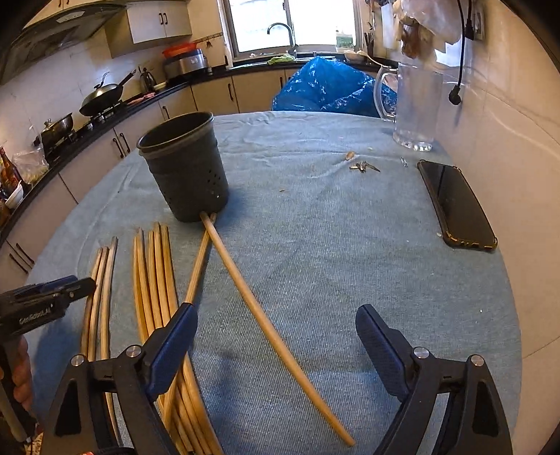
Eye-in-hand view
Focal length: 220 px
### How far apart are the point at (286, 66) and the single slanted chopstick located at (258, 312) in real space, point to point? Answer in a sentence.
Taking depth into account, the point at (286, 66) and the single slanted chopstick located at (258, 312) are 1.452 m apart.

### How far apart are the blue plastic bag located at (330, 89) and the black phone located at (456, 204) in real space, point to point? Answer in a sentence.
Taking depth into account, the blue plastic bag located at (330, 89) and the black phone located at (456, 204) are 0.617 m apart.

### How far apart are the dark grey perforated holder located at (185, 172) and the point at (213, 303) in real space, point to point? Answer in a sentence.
Taking depth into account, the dark grey perforated holder located at (185, 172) and the point at (213, 303) are 0.121 m apart.

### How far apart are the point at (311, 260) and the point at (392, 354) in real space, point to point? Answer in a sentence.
Taking depth into account, the point at (311, 260) and the point at (392, 354) are 0.119 m apart.

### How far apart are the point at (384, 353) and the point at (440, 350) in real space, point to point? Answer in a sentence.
Taking depth into account, the point at (384, 353) and the point at (440, 350) are 0.094 m apart.

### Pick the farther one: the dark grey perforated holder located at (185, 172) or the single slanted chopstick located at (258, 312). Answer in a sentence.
In this photo, of the dark grey perforated holder located at (185, 172) and the single slanted chopstick located at (258, 312), the more distant one is the dark grey perforated holder.

